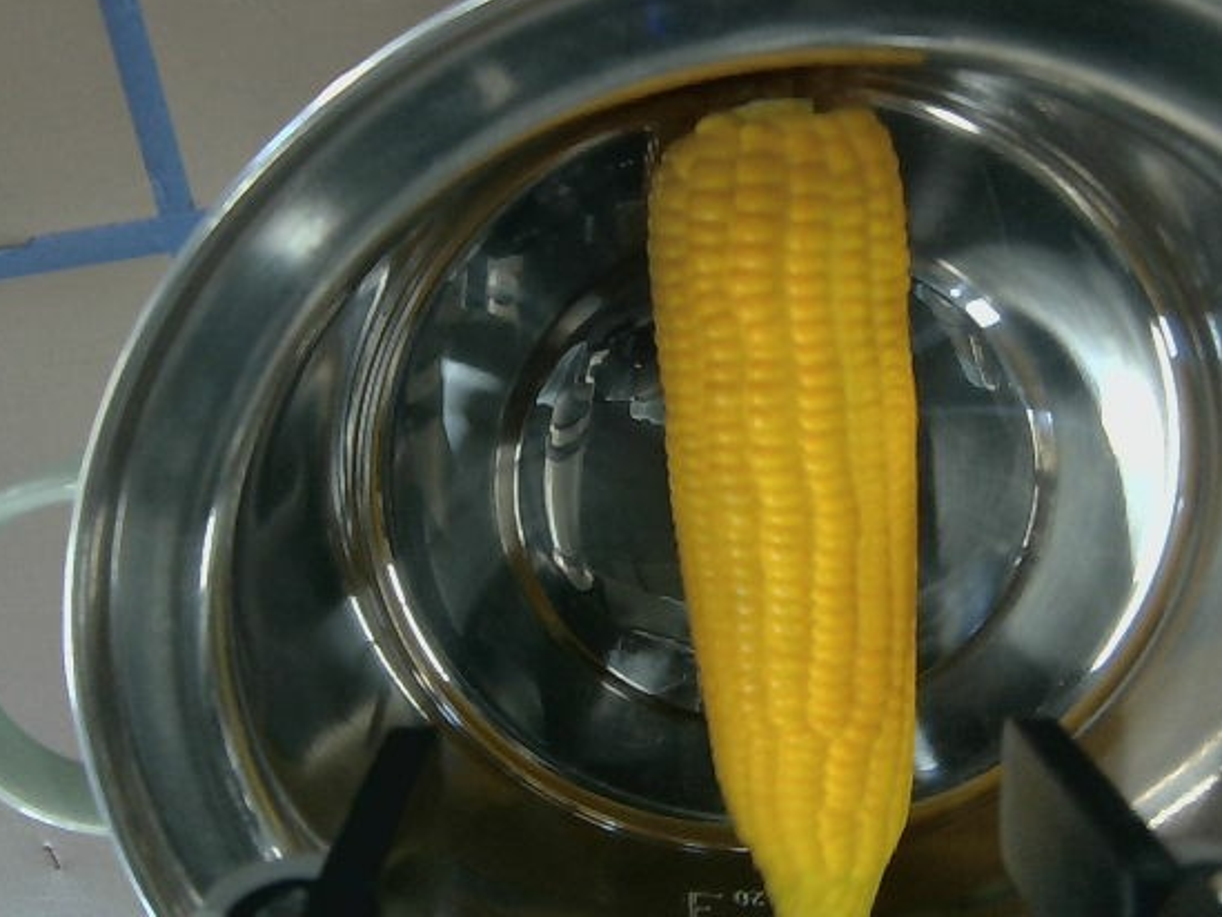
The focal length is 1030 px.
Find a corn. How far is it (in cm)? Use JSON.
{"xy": [775, 203], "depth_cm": 17.4}
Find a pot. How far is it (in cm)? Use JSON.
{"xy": [370, 495], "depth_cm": 22.1}
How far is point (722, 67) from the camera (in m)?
0.14
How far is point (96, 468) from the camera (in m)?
0.15
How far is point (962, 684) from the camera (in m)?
0.26
